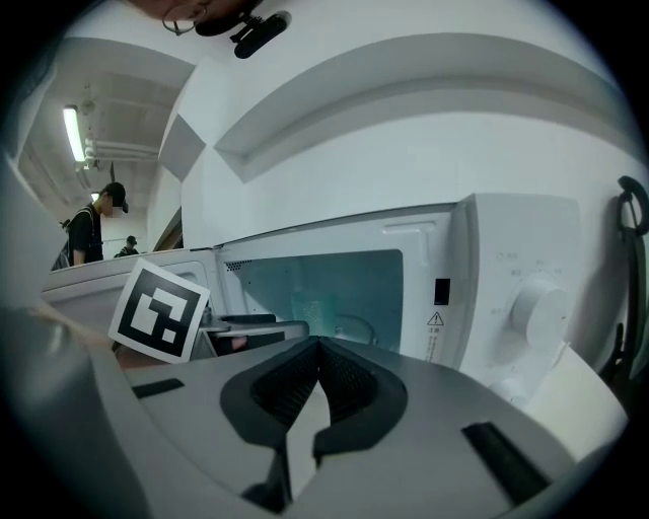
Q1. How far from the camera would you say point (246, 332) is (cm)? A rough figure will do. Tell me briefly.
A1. I'd say 12 cm.

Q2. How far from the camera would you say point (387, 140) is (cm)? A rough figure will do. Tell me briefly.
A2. I'd say 34 cm.

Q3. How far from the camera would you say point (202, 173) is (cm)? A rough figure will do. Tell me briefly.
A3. I'd say 48 cm.

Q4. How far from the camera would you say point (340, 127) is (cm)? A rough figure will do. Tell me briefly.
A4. I'd say 39 cm.

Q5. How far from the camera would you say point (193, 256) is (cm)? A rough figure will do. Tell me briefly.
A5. I'd say 21 cm.

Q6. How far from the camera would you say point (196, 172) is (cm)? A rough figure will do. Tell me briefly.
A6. I'd say 52 cm.

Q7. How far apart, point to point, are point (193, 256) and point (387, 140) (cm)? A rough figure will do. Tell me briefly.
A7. I'd say 53 cm.

